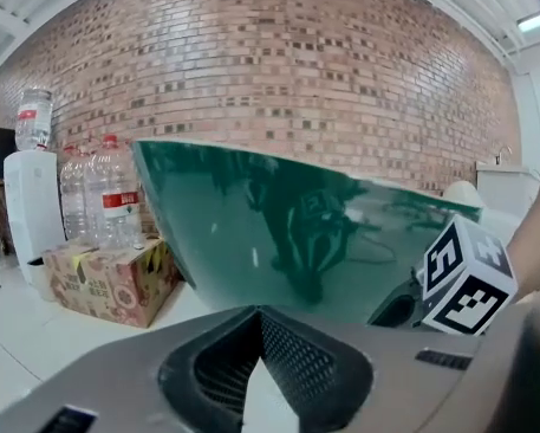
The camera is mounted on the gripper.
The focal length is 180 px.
### Estimate depth: the spot at (x=162, y=65).
73.4 cm

### Find the real distance, not the image one, between the spot at (x=401, y=141) and the spot at (x=109, y=198).
160.6 cm

### Who's farther from the camera here, the spot at (x=401, y=141) or the spot at (x=122, y=249)?
The spot at (x=401, y=141)

